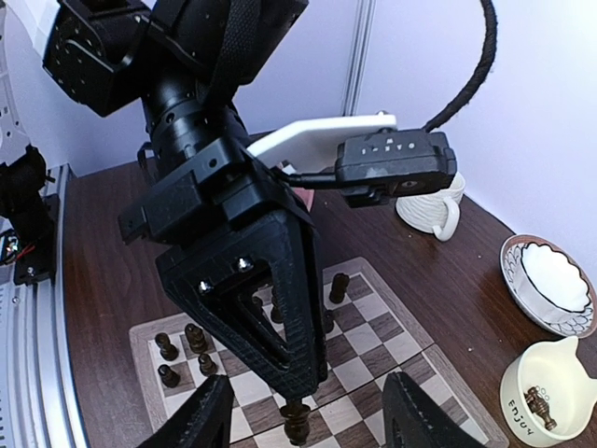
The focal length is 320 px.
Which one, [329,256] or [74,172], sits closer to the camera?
[329,256]

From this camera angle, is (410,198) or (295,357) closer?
(295,357)

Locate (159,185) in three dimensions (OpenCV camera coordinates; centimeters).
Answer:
(-5.8, -1.4, 11.7)

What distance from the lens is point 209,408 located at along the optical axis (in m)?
0.074

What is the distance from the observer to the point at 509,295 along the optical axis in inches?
15.53

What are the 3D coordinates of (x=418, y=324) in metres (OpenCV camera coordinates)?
(0.127, 0.113, 0.321)

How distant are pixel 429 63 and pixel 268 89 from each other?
37.3 cm

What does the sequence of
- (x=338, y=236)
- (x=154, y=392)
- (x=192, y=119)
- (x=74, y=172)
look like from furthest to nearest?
1. (x=74, y=172)
2. (x=338, y=236)
3. (x=154, y=392)
4. (x=192, y=119)

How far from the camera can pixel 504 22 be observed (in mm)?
423

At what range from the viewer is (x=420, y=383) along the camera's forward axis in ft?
0.876

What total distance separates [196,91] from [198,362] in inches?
9.14

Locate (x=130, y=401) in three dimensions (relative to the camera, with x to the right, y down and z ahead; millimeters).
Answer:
(-167, 174, 240)

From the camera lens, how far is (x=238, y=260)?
125mm

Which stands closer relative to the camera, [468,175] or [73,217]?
[73,217]

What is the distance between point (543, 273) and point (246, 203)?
0.503 m

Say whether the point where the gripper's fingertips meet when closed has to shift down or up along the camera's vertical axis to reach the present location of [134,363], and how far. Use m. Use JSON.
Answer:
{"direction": "down", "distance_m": 0.080}

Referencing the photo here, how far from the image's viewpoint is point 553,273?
395 millimetres

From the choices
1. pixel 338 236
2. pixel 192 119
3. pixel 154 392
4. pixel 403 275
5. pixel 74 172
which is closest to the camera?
pixel 192 119

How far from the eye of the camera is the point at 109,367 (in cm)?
26.2

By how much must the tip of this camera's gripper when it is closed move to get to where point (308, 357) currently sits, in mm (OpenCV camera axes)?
(0, 3, 32)

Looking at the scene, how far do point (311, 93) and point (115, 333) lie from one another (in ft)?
2.271

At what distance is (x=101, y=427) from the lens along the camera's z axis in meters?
0.213

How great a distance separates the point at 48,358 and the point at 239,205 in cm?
32.7

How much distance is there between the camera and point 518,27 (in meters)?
0.405

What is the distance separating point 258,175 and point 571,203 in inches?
22.71

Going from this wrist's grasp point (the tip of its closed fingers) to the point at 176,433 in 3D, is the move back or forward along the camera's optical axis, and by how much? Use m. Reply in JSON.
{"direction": "back", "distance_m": 0.034}

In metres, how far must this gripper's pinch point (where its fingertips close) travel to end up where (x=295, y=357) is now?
0.034
